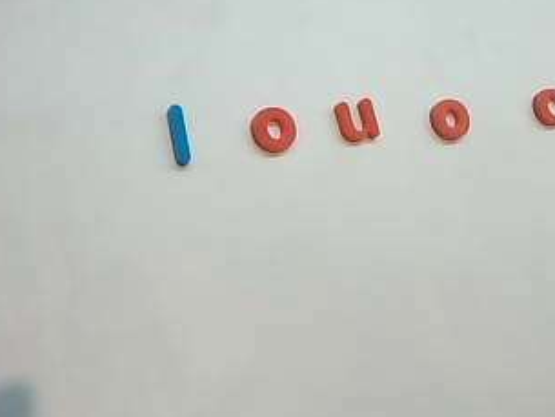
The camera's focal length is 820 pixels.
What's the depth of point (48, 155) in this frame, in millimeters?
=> 421 mm or so.
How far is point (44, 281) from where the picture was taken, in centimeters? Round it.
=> 41 cm from the camera.
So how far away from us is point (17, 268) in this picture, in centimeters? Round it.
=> Roughly 40 cm.
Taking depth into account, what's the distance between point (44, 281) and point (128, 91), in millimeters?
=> Estimated: 106 mm.
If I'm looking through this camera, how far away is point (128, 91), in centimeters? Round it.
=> Depth: 44 cm.
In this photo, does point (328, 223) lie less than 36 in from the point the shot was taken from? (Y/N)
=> Y.
